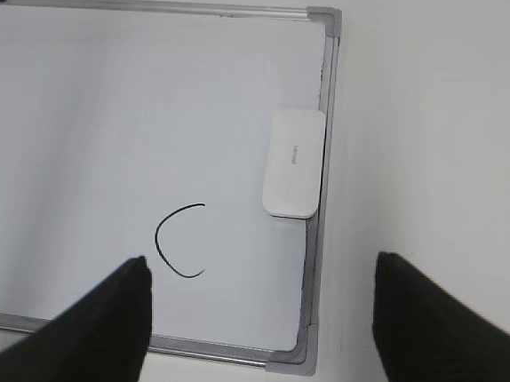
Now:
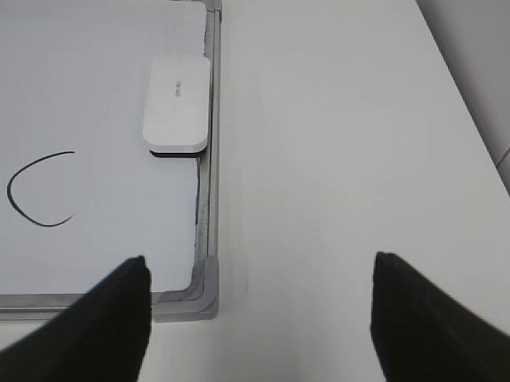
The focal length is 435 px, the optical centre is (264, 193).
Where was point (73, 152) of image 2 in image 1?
[204, 204]
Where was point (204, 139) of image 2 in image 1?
[314, 211]
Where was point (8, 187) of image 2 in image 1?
[155, 235]
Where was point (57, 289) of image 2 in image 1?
[195, 335]
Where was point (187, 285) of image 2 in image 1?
[293, 347]
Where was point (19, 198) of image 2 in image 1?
[164, 247]
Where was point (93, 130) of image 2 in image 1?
[219, 182]
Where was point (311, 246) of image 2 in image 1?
hidden
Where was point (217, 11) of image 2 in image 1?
[336, 37]
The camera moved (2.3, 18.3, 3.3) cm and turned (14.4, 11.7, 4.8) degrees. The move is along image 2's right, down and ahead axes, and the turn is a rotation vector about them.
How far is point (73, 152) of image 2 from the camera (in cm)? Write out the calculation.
Same point in image 1: (204, 204)
Lens distortion: small
Corrected for the turn = (204, 204) rotated by (-14.4, -11.7, -4.8) degrees = (111, 330)
Parallax in y = 330 - 152 = 178 px
Pixels from centre = 330 - 193 = 137 px
Depth = (focal length * move down - pixels from centre * move ahead) / parallax = (435 * 18.3 - 137 * 3.3) / 178 = (7960.5 - 452.1) / 178 = 7508.4 / 178 = 42.2 cm
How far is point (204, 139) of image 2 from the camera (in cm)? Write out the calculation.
Same point in image 1: (314, 211)
Lens distortion: small
Corrected for the turn = (314, 211) rotated by (-14.4, -11.7, -4.8) degrees = (231, 323)
Parallax in y = 323 - 139 = 184 px
Pixels from centre = 323 - 193 = 130 px
Depth = (focal length * move down - pixels from centre * move ahead) / parallax = (435 * 18.3 - 130 * 3.3) / 184 = (7960.5 - 429) / 184 = 7531.5 / 184 = 40.9 cm
